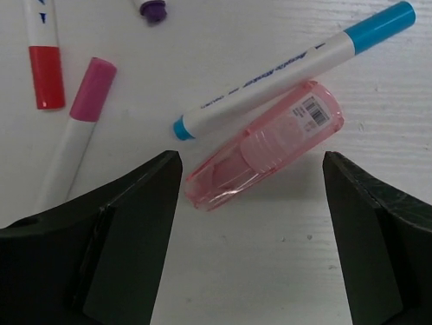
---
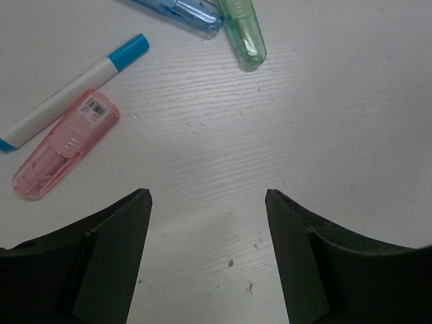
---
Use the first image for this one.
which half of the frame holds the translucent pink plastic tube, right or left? Right.
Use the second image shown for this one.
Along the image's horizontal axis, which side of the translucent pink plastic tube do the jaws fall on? Right.
